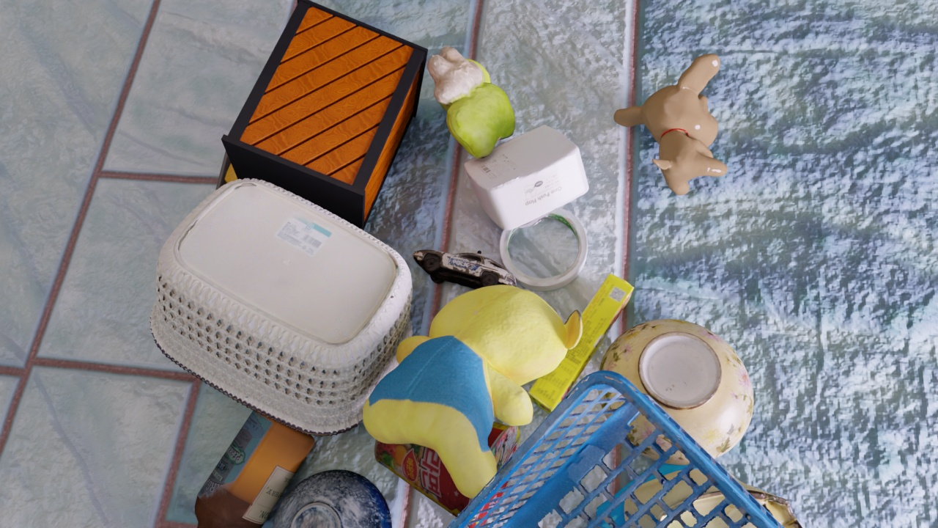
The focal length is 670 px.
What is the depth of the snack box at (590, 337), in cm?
66.6
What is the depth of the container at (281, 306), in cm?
63.8
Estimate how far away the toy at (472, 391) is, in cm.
59.7
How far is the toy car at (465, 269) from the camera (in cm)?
70.4
